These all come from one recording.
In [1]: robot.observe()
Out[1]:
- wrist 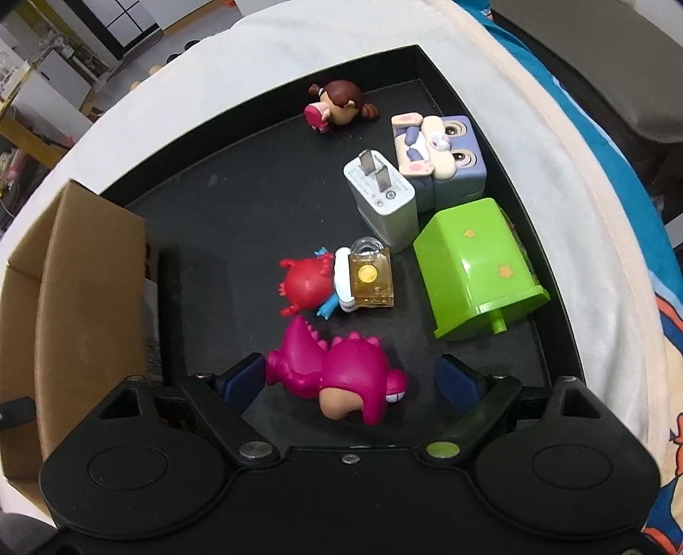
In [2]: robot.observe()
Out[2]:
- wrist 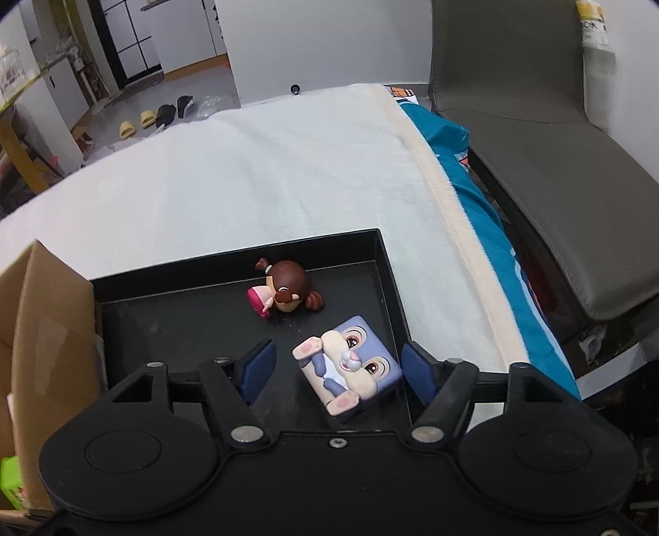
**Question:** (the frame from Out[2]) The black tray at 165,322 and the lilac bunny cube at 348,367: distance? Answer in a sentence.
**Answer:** A string stretched from the black tray at 165,322 to the lilac bunny cube at 348,367 would measure 155 millimeters.

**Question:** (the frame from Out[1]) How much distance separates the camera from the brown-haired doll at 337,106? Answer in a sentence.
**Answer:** From the lens, the brown-haired doll at 337,106 is about 192 millimeters away.

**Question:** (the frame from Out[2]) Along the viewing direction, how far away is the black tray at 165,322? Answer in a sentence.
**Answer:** The camera's distance to the black tray at 165,322 comes out to 212 millimeters.

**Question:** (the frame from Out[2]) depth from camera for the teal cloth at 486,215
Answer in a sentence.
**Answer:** The z-distance from the camera to the teal cloth at 486,215 is 255 millimeters.

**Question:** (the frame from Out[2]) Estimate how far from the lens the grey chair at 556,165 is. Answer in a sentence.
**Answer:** The camera sees the grey chair at 556,165 at a depth of 333 millimeters.

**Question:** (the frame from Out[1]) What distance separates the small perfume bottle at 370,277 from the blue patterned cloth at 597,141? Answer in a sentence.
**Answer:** The small perfume bottle at 370,277 and the blue patterned cloth at 597,141 are 189 millimeters apart.

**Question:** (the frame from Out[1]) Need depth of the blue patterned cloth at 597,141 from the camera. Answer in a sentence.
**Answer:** The blue patterned cloth at 597,141 sits 156 millimeters from the camera.

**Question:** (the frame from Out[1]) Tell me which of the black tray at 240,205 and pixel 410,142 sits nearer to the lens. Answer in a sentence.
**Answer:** Between the black tray at 240,205 and pixel 410,142, the lens is nearest to pixel 410,142.

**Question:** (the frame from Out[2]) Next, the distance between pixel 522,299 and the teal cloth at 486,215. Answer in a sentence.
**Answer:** A string stretched from pixel 522,299 to the teal cloth at 486,215 would measure 92 millimeters.

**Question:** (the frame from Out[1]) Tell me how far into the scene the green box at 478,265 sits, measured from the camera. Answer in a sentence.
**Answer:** The green box at 478,265 has a depth from the camera of 116 millimeters.

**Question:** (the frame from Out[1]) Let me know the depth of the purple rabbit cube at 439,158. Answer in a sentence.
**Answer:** Relative to the camera, the purple rabbit cube at 439,158 sits at a depth of 143 millimeters.

